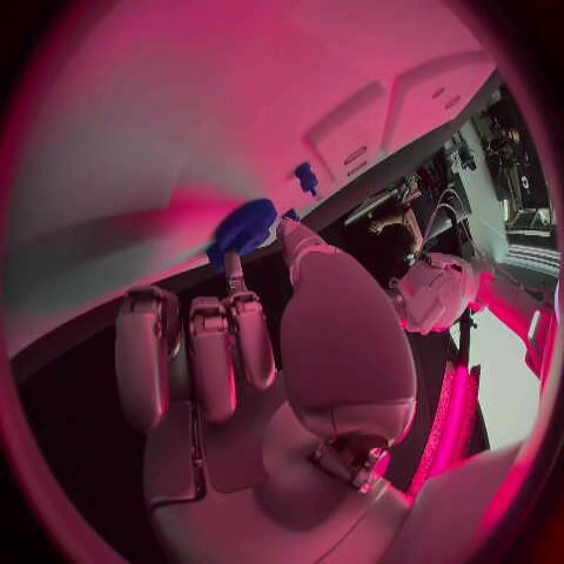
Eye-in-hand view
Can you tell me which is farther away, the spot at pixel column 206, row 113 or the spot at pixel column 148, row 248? the spot at pixel column 148, row 248
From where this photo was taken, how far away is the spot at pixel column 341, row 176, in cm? about 15 cm
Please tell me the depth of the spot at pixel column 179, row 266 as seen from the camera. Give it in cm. about 15 cm
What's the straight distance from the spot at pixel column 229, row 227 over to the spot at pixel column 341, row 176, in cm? about 12 cm
